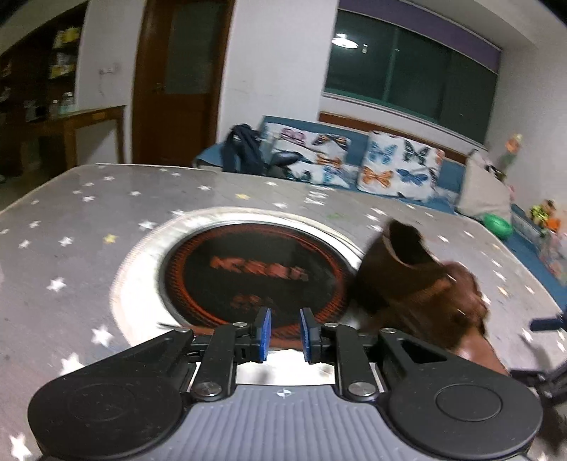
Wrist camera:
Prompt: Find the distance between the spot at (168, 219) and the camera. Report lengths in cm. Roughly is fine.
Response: 37 centimetres

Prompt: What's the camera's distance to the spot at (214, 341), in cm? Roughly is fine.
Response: 9 centimetres

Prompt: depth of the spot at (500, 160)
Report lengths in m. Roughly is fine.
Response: 2.04 metres

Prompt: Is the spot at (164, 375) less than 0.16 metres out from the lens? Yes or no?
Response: yes

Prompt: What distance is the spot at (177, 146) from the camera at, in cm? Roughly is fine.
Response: 225 centimetres

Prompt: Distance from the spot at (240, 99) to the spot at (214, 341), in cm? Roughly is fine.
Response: 216 centimetres

